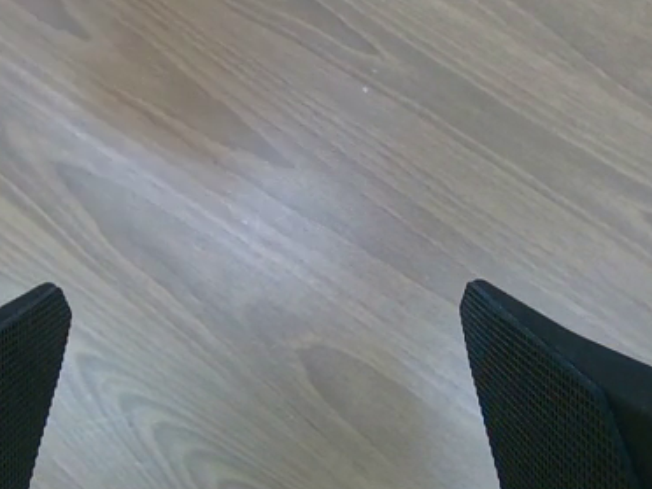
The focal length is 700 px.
Where along the depth axis is point [628, 374], counting from the camera, in m?
0.096
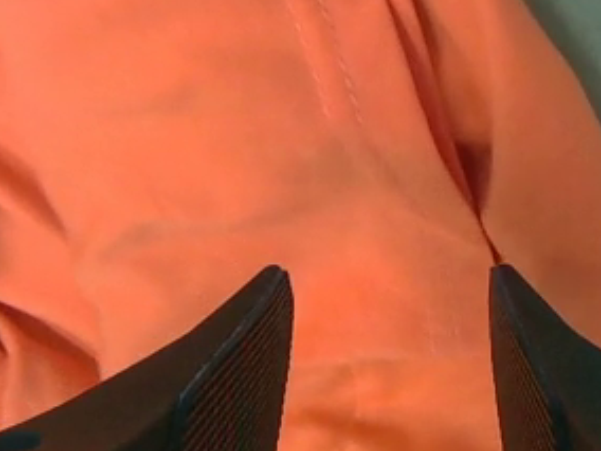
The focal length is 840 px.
Where along the depth axis is point [115, 358], counting from the camera, in m?
0.219
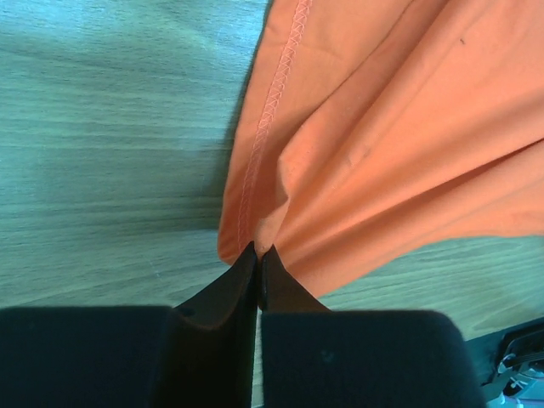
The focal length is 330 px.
Where along the depth axis is point [321, 39], counting from the camera, in m?
0.156
